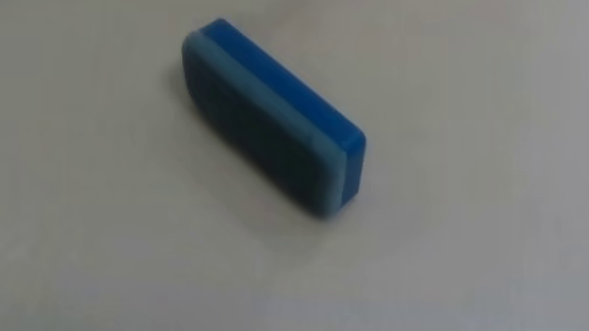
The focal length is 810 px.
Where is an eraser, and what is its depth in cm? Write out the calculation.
Position in the image: (285, 128)
Edges: (183, 45), (357, 190)
Apparent span = √((357 - 183)² + (190 - 45)²) = 226 px
Actual span ≈ 11.3 cm
Distance from the camera = focal length × actual span / apparent span = 810 × 11.3 / 226 = 40.5 cm
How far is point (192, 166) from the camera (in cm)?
42.1
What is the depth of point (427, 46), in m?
0.47
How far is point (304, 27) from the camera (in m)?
0.48
